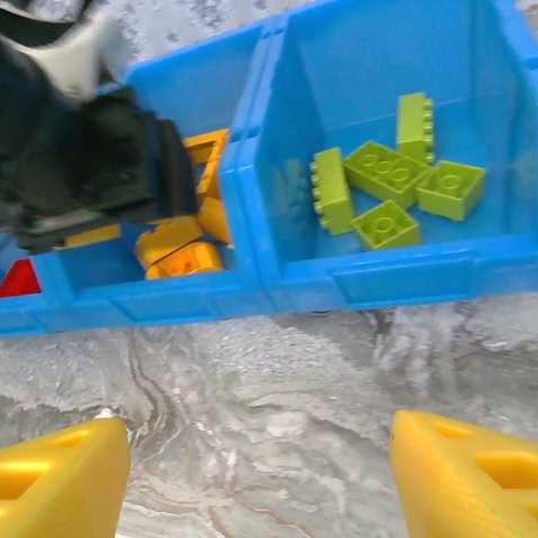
If the gripper was sweeping rightward in the camera view to line up with the lime green brick at (x=452, y=189) and stopped now, which describes its error, stopped short or overshot?
Stopped short.
If you covered the half of the photo that doesn't show the lime green brick at (x=452, y=189), which half would stay visible, right or left?
Right.
